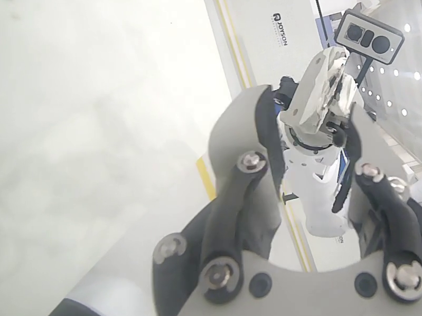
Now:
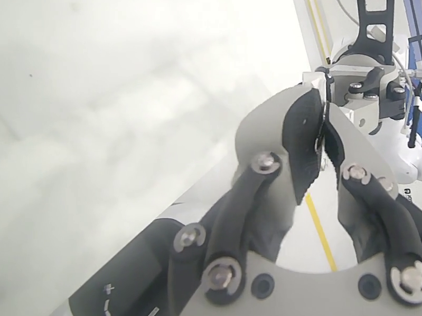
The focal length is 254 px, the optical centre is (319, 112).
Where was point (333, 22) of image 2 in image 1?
[255, 59]
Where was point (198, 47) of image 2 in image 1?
[109, 96]
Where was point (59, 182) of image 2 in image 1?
out of view
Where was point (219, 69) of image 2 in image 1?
[134, 118]
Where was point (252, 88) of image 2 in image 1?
[172, 136]
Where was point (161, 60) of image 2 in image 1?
[63, 113]
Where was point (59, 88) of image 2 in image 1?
out of view
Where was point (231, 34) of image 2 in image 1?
[148, 78]
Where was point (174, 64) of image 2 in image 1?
[78, 117]
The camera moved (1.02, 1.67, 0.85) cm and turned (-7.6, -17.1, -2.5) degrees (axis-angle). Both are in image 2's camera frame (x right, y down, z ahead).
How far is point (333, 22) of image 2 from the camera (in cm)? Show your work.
In image 1: (255, 59)
Lens distortion: small
With the camera's turn undone = (255, 59) rotated by (7.6, 17.1, 2.5) degrees = (334, 23)
Parallax in x = 334 − 333 = 1 px, too small to triangulate
Depth ≈ 319.9 cm
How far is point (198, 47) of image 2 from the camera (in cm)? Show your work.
In image 1: (109, 96)
Lens distortion: too large to triangulate
Depth ≈ 34.4 cm
